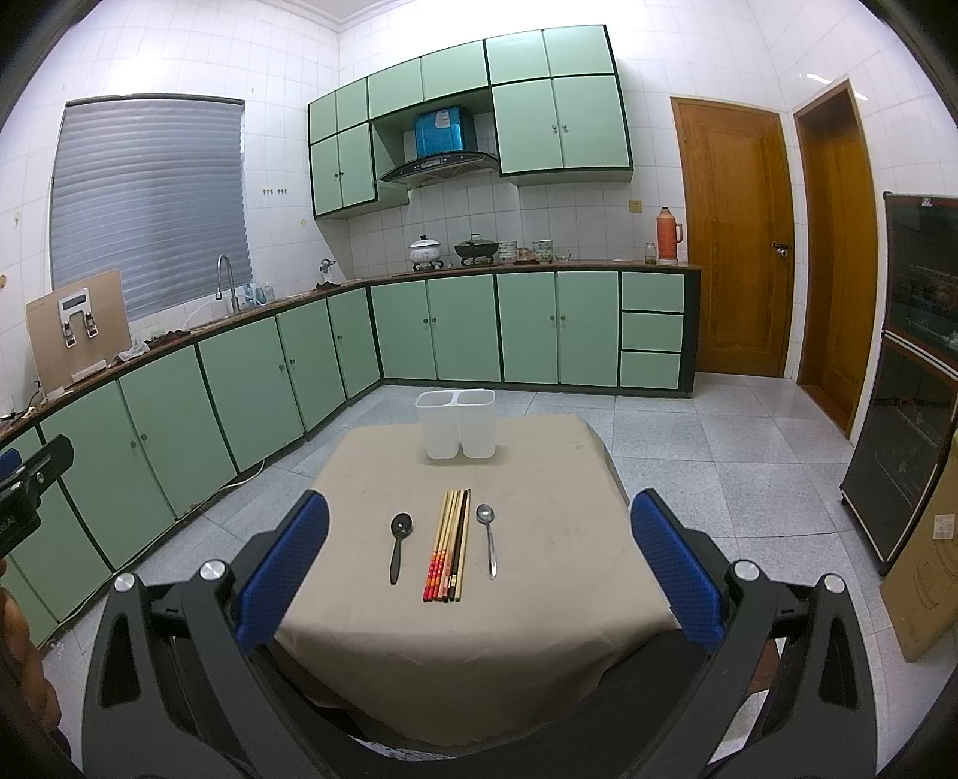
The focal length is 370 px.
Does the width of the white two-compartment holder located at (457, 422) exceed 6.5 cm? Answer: Yes.
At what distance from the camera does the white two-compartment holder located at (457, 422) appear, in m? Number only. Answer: 0.710
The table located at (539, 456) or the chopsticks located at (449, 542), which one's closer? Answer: chopsticks
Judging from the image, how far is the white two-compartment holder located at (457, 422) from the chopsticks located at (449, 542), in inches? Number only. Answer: 10.0
